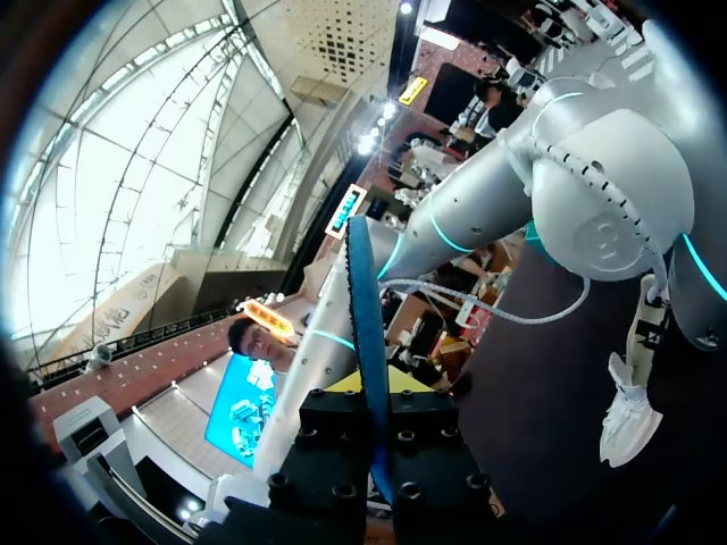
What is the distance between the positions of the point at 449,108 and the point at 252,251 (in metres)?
6.566

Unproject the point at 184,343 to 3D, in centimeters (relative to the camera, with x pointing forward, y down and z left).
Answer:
(265.9, 98.1, 299.6)

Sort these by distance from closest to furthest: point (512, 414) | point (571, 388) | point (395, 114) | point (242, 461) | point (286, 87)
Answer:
point (571, 388) < point (512, 414) < point (242, 461) < point (286, 87) < point (395, 114)

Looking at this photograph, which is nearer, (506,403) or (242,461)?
(506,403)

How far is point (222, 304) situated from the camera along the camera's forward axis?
520.4 cm

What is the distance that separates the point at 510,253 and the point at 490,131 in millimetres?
1549

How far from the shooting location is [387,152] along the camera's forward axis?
635.2cm

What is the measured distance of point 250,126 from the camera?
397.7 cm

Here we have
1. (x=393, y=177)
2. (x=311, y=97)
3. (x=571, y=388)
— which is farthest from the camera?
(x=393, y=177)

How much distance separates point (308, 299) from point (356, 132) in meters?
5.453

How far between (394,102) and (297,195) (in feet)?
12.386

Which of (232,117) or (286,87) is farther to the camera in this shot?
(286,87)

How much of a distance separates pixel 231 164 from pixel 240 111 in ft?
4.024

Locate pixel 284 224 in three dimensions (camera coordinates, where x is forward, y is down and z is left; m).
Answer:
(6.531, -1.629, 2.817)

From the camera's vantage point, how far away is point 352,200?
708.2cm

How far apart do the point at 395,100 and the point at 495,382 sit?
677.4 centimetres

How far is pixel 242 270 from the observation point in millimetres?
5644

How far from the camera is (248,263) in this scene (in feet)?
19.043

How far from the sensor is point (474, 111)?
430.7 centimetres

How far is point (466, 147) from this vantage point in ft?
15.431

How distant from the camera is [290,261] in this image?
7.358 m

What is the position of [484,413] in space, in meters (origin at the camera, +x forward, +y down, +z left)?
(0.612, 0.421, -0.326)

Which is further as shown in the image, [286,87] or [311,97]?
[311,97]
